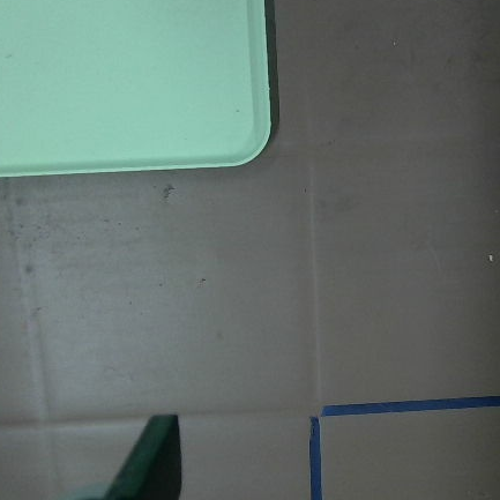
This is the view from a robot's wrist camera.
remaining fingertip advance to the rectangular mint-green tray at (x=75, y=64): 28.6 centimetres
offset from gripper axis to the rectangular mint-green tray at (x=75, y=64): left by 19.5 centimetres, then up by 16.5 centimetres
